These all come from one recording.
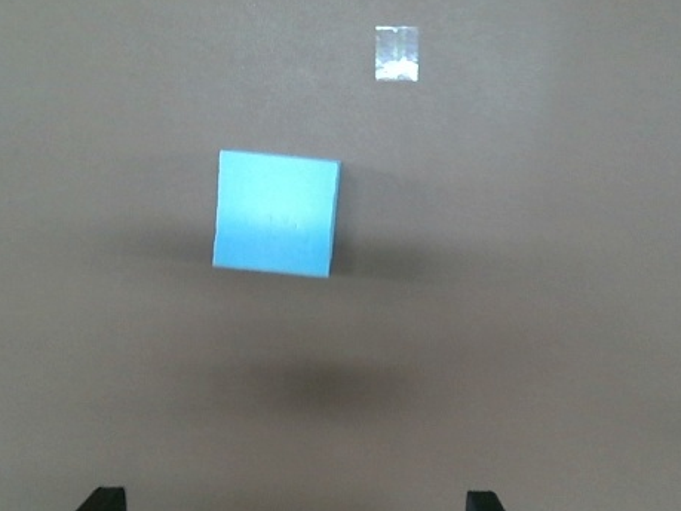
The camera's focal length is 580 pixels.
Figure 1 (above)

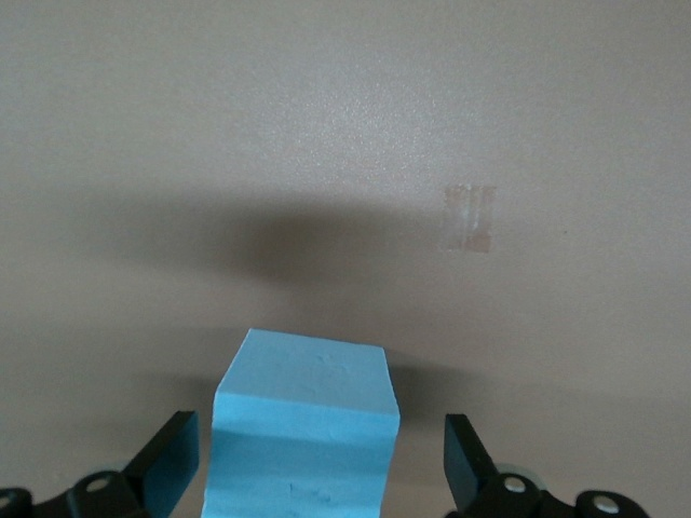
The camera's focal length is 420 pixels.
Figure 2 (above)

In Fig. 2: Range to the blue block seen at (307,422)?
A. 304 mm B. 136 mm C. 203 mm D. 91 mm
B. 136 mm
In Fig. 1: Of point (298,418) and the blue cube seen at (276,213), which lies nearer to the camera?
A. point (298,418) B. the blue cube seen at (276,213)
B. the blue cube seen at (276,213)
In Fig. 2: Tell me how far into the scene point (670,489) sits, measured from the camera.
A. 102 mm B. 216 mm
B. 216 mm
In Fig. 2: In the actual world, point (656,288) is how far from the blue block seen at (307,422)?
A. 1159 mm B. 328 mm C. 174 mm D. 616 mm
C. 174 mm
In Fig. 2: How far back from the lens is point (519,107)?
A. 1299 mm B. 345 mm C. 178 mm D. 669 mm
C. 178 mm
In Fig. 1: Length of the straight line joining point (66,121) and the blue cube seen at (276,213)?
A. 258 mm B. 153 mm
B. 153 mm
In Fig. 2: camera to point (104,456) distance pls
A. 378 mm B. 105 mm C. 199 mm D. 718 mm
C. 199 mm
